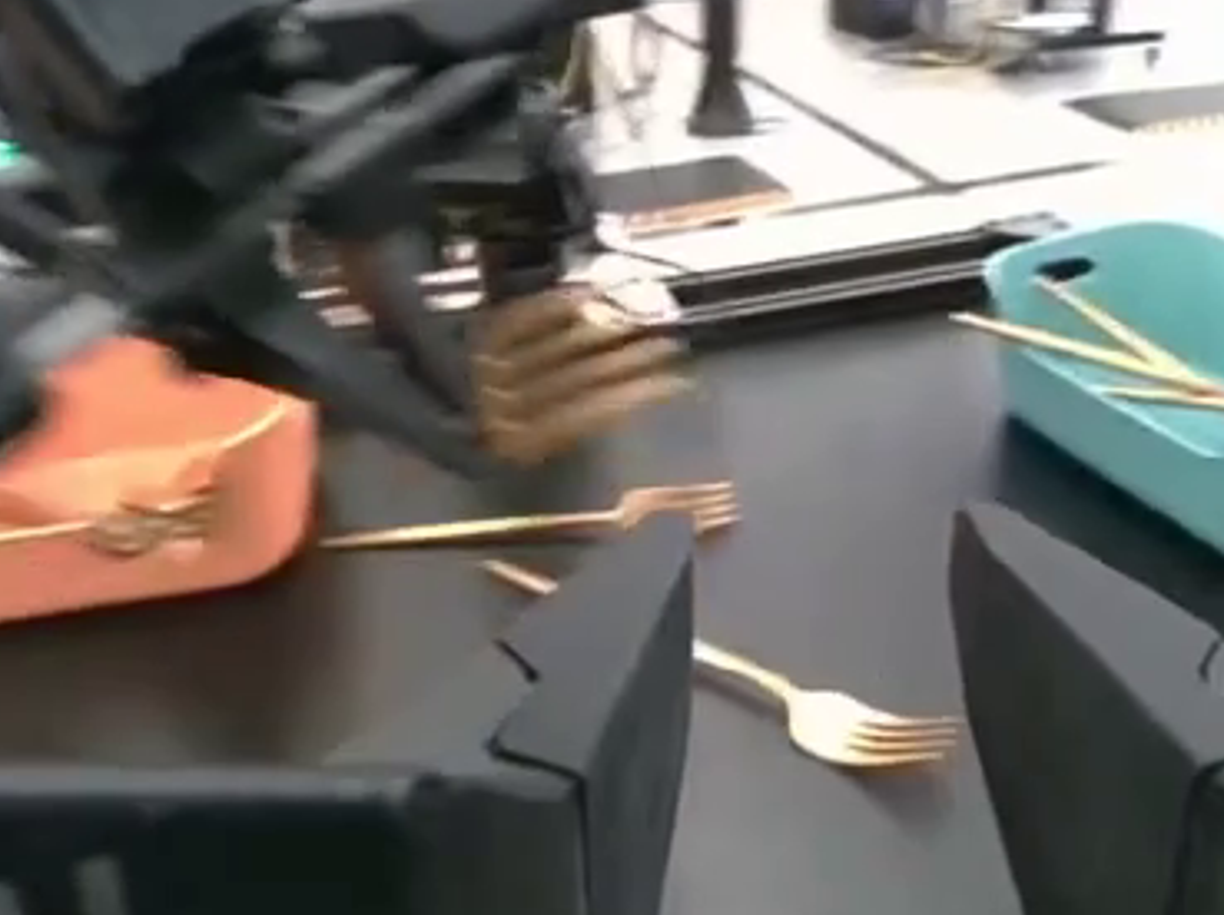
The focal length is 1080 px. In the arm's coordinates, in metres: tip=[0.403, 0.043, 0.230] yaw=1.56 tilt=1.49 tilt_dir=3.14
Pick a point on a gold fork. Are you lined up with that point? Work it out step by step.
Gold fork: at (860, 740)
Going straight down, the gripper lands: below the picture
Gap right in the picture ≈ 0.024 m
Gap up in the picture ≈ 0.196 m
Picture right, in the arm's axes = (cos(yaw), sin(yaw)) = (cos(1.56), sin(1.56)) = (0.011, 1.000)
Picture up, in the arm's axes = (-sin(yaw), cos(yaw)) = (-1.000, 0.011)
Move = gap right * picture right + gap up * picture up = 0.024 * (0.011, 1.000) + 0.196 * (-1.000, 0.011) = (-0.196, 0.026) m
Target = tip + move = (0.403, 0.043) + (-0.196, 0.026) = (0.207, 0.069) m
Length of the move = sqrt((-0.196)^2 + 0.026^2) = 0.198 m
Lined up (within 0.02 m)? 0.198 >= 0.02, so no
